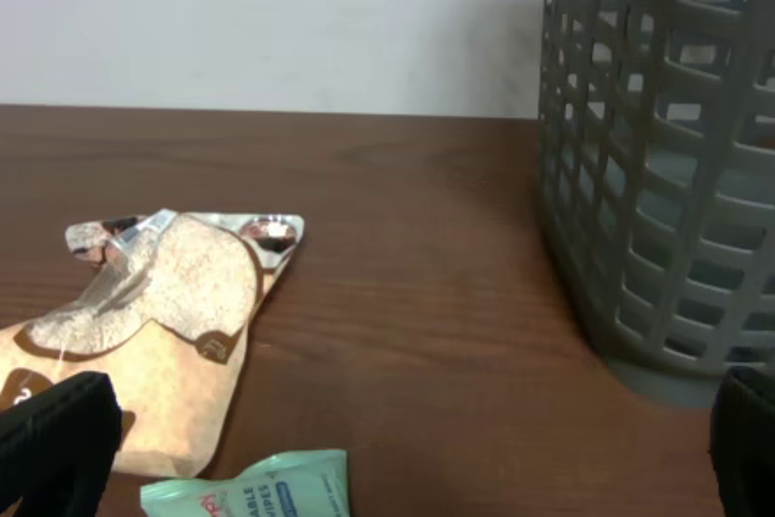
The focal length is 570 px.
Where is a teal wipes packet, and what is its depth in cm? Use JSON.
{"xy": [290, 487], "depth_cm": 22.6}
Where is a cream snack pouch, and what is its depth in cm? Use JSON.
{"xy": [150, 329], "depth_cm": 30.9}
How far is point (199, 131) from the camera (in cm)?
57.4
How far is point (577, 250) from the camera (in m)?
0.343
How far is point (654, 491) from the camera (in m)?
0.261
